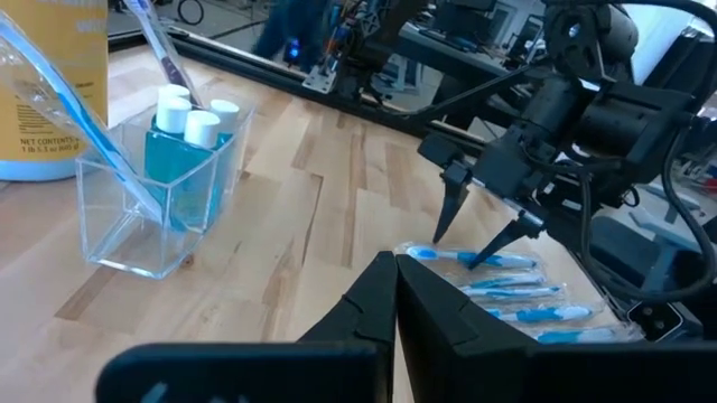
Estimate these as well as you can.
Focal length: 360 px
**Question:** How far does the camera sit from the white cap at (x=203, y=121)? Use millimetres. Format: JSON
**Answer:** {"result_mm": 256}

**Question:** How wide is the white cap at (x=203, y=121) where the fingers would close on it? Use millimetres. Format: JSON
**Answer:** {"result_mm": 21}

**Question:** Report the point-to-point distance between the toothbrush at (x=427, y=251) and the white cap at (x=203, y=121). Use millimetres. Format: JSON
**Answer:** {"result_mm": 246}

